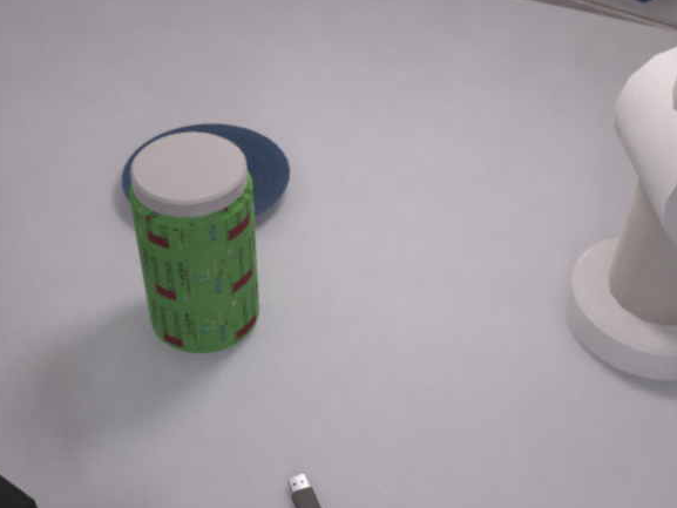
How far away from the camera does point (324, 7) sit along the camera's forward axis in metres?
1.098

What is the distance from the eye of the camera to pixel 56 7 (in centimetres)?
108.3

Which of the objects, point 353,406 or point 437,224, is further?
point 437,224

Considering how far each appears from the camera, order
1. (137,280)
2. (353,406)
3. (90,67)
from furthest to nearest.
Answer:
(90,67) > (137,280) > (353,406)

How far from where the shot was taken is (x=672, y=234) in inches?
23.87

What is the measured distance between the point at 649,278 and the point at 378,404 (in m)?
0.217

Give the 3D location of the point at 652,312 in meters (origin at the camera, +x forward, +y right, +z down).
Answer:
(0.692, 0.234, 0.044)

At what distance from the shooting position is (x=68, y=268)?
77.5cm

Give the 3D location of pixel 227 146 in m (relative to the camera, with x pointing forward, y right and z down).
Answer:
(0.649, -0.078, -0.075)

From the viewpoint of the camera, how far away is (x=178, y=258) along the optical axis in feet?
2.087

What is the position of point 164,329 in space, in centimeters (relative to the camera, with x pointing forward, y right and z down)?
(69.8, -13.0, 5.6)

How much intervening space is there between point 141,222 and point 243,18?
51.2 centimetres

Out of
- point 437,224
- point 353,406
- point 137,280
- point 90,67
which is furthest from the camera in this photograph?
point 90,67

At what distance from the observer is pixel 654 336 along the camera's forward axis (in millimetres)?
689

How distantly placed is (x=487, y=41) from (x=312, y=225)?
36.9cm

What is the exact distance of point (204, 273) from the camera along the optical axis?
25.49 inches

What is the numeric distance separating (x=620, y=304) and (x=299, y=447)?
0.267 meters

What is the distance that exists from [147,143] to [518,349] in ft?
1.291

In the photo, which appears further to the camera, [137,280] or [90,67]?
[90,67]

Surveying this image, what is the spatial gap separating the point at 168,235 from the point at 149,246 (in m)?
0.026

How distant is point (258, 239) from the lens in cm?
80.5

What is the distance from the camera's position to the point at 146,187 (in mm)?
615
